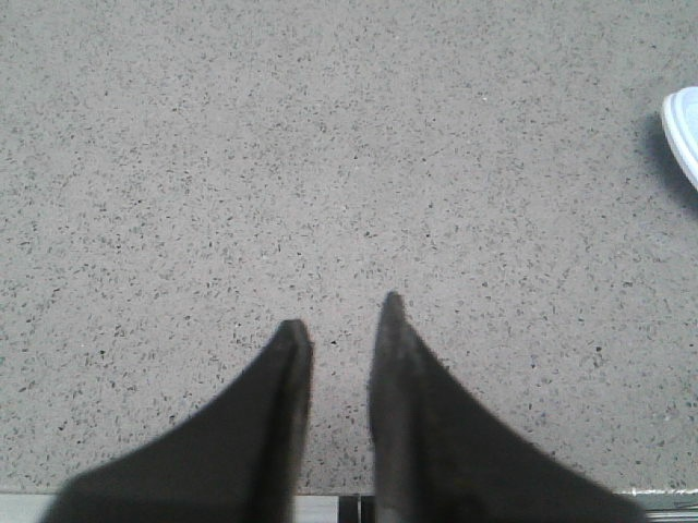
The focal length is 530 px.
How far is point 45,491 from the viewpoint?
23.1 cm

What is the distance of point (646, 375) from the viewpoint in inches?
10.01

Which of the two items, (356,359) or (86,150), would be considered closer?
(356,359)

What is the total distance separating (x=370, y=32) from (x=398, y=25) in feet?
0.070

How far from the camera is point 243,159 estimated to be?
322mm

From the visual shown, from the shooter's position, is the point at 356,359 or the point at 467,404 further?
the point at 356,359

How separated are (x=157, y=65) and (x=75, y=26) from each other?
77 millimetres

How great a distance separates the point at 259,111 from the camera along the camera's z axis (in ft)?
1.121

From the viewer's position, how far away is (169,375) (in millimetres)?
256

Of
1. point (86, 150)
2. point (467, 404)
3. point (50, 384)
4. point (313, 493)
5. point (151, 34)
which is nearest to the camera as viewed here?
point (467, 404)

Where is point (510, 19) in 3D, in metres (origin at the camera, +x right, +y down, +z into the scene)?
(0.115, -0.155, 0.383)

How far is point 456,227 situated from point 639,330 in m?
0.103

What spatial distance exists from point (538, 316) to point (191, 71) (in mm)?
268

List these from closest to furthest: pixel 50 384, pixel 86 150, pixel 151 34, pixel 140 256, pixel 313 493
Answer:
pixel 313 493
pixel 50 384
pixel 140 256
pixel 86 150
pixel 151 34

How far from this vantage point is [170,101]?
0.347 m

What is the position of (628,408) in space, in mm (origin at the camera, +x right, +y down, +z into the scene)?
(127, 78, 247)

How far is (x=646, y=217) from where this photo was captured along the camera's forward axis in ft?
0.976

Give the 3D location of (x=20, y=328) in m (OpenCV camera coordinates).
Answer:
(-0.165, 0.046, 0.269)

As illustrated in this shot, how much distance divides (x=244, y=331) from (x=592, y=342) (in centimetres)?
17.1

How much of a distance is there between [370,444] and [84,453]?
127 millimetres

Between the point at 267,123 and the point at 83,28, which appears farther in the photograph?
the point at 83,28

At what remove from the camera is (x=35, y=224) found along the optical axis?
0.300 m

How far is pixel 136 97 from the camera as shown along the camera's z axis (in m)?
0.349
